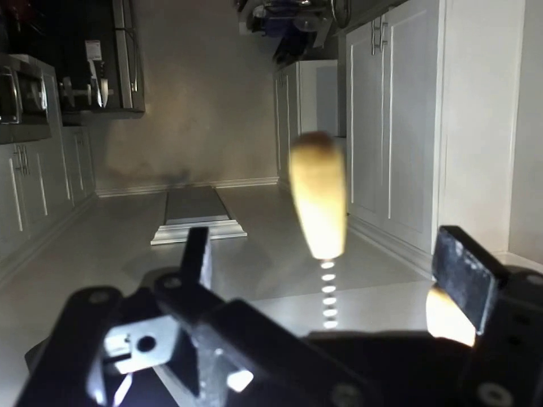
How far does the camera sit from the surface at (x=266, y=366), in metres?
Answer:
~0.08 metres
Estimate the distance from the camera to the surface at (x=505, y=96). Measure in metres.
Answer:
~1.69 metres
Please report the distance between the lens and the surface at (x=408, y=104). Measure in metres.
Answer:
~1.87 metres
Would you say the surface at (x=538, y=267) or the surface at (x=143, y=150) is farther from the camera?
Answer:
the surface at (x=143, y=150)
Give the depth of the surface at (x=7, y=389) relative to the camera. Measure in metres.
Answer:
~0.98 metres
